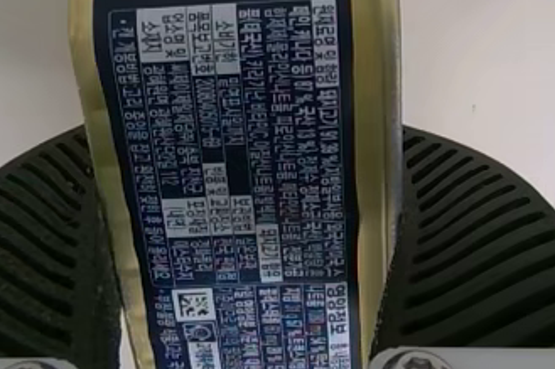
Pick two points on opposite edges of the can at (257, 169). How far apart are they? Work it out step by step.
Physical size: about 4.5 cm
Endpoints: (98, 186), (400, 155)
Size in the image = sqrt((400 - 98)^2 + (186 - 155)^2) = 304 px
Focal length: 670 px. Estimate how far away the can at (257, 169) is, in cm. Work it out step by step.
Distance = focal length * physical size / size in the image = 670 * 4.5 / 304 = 9.9 cm
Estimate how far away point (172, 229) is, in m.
0.102
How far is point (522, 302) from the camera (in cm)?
8.0
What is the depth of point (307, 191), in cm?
9.9
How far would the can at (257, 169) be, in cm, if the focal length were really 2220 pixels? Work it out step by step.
Distance = focal length * physical size / size in the image = 2220 * 4.5 / 304 = 32.9 cm
